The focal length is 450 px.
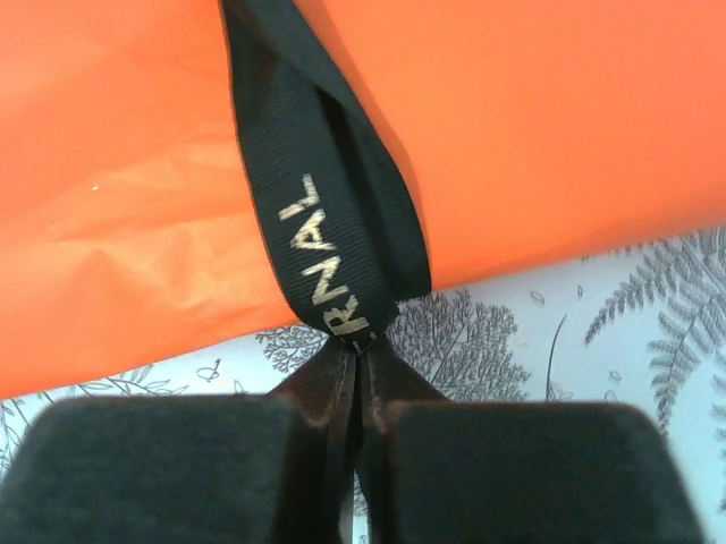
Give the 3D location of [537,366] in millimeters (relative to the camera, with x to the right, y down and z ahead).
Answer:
(58, 33, 151)

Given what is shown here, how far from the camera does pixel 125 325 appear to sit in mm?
131

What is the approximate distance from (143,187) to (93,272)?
0.094ft

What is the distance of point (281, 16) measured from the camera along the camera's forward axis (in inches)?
4.51

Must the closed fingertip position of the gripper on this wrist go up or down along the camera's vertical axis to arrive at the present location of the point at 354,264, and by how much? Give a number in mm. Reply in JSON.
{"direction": "up", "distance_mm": 21}

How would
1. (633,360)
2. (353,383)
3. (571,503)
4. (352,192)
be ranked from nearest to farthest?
(571,503) < (353,383) < (352,192) < (633,360)

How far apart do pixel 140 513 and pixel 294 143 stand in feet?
0.320

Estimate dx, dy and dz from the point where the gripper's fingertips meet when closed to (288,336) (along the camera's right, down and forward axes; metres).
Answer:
(-0.024, 0.003, 0.003)

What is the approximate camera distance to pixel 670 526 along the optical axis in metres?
0.028

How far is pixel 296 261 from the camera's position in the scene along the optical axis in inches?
4.41

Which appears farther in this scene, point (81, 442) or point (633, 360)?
point (633, 360)

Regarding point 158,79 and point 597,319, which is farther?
point 597,319

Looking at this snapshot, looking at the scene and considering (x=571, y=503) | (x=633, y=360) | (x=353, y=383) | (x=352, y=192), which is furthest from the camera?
(x=633, y=360)

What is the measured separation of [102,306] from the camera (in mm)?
130

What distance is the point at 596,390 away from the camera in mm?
151

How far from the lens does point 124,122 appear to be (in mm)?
130

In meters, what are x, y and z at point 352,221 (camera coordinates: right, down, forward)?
(-0.003, -0.012, 0.112)

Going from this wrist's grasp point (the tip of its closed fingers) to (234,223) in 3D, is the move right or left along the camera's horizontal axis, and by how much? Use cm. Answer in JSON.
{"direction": "left", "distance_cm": 3.7}

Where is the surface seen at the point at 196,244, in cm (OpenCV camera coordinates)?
(-4.9, -0.8, 13.1)

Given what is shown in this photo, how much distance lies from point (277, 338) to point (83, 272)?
61 millimetres

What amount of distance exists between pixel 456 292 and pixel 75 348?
0.395 ft

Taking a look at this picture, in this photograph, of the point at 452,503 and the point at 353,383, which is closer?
the point at 452,503

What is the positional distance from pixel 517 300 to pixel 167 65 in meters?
0.133

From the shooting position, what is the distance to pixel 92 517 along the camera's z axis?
29mm

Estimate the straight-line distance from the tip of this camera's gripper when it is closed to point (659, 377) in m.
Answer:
0.104

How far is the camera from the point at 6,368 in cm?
13.1

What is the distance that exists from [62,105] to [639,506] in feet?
0.526
